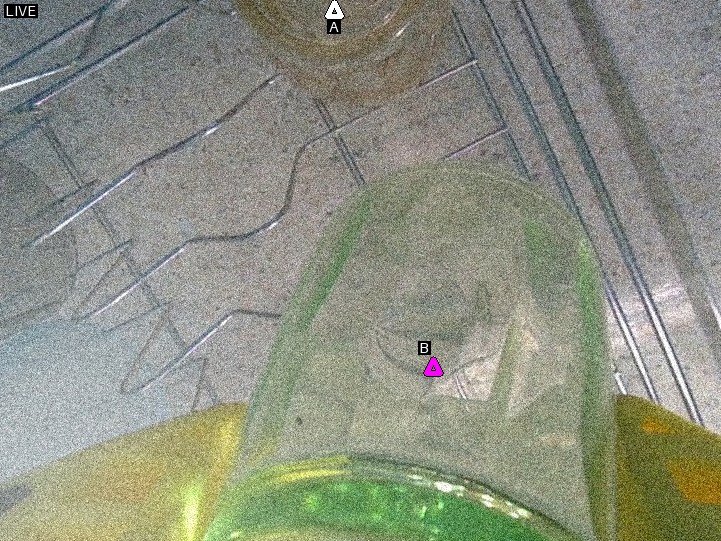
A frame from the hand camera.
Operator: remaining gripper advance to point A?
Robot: 7.3 cm
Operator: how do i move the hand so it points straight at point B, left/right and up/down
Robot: 0.3 cm right, 2.3 cm up
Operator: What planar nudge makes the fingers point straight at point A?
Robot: 2.1 cm left, 6.7 cm up
